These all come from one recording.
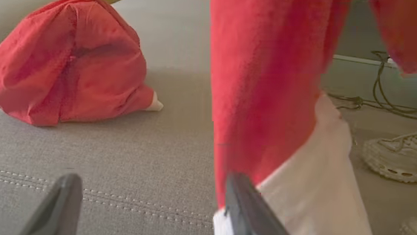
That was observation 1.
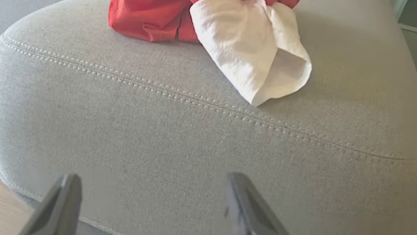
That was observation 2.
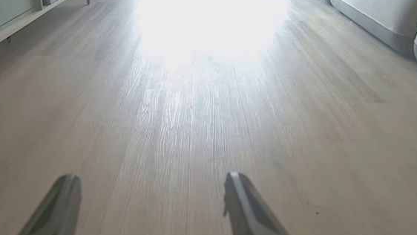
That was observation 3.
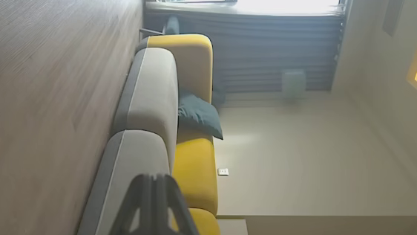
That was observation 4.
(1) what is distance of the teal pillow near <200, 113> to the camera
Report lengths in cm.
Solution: About 294.1 cm from the camera.
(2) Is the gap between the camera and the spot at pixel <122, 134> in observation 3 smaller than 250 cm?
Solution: Yes.
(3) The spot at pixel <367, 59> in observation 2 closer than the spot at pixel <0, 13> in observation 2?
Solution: Yes.
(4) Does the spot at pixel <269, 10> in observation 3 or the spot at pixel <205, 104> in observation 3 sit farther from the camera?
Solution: The spot at pixel <269, 10> in observation 3 lies farther out.
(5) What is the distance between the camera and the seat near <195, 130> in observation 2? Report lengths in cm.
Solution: 38.1 cm, roughly.
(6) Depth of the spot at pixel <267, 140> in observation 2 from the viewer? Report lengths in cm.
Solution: About 36.9 cm.
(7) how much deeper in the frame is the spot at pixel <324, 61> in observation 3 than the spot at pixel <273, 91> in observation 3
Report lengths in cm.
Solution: It's 32.1 cm farther away.
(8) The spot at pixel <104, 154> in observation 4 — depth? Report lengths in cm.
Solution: About 179.1 cm from the camera.
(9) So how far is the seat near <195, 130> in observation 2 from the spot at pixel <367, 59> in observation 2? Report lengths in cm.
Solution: The distance is about 23.9 cm.
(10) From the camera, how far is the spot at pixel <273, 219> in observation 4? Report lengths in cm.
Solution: Roughly 271.9 cm from the viewpoint.
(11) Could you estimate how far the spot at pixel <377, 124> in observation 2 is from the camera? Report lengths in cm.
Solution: It's about 37.7 cm away.
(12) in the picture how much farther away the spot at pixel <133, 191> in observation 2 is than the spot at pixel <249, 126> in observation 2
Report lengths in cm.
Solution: That's about 5.9 cm.
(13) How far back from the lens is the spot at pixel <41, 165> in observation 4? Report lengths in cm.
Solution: 111.5 cm from the camera.
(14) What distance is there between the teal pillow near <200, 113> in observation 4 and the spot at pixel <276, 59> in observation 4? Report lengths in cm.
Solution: ~151.8 cm
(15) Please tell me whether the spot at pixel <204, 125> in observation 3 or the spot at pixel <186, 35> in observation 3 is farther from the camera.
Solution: The spot at pixel <186, 35> in observation 3.
